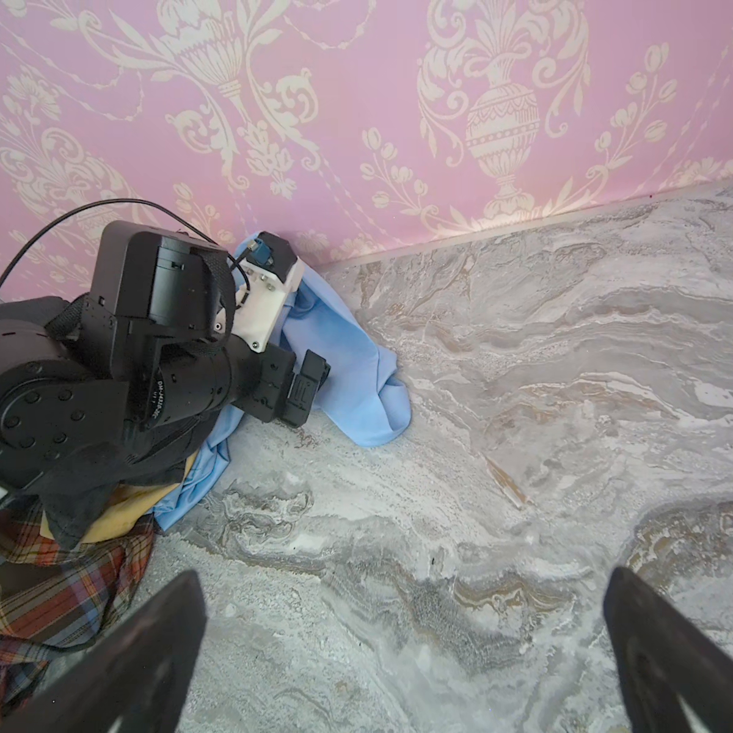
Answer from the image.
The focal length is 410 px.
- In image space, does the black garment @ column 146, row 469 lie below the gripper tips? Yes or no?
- No.
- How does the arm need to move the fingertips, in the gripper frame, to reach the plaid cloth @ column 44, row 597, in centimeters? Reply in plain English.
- It needs 30.6 cm left, 24.9 cm down and 17.3 cm forward.
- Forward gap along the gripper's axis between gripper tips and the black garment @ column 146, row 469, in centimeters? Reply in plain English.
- 18.0 cm from the fingertips.
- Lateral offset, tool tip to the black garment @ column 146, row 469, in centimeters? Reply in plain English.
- Roughly 18.7 cm left.
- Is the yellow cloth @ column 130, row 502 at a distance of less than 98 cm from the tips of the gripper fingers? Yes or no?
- Yes.
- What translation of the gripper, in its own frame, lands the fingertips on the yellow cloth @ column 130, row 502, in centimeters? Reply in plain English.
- The fingertips will meet the yellow cloth @ column 130, row 502 after a gripper-frame move of 25.7 cm left, 20.9 cm down and 23.7 cm forward.
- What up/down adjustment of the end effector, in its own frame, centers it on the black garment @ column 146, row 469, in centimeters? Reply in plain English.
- The up/down move of the end effector in its own frame that lines it up with the black garment @ column 146, row 469 is 12.2 cm down.
